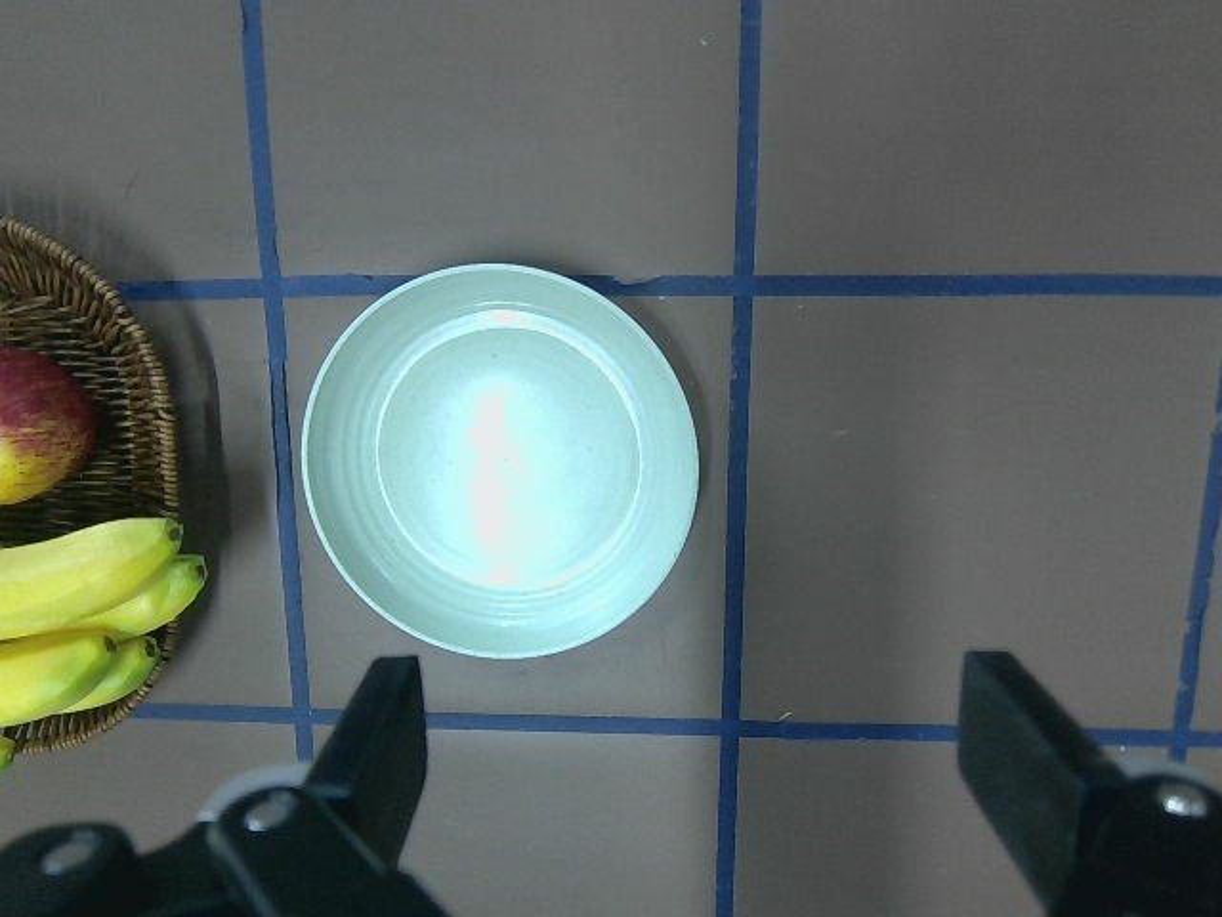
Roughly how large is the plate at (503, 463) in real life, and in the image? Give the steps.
Real span ≈ 19.5 cm
Opposite edges: (302, 460), (697, 460)
Span in the image = 697 − 302 = 395 px
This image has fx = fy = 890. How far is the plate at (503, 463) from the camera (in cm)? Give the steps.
Depth = focal length × real span / span in the image = 890 × 19.5 / 395 = 43.9 cm
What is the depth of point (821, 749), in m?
0.481
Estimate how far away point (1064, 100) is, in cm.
41.3
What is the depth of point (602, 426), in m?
0.448
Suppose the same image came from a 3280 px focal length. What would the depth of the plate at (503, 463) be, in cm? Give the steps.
Depth = focal length × real span / span in the image = 3280 × 19.5 / 395 = 161.9 cm
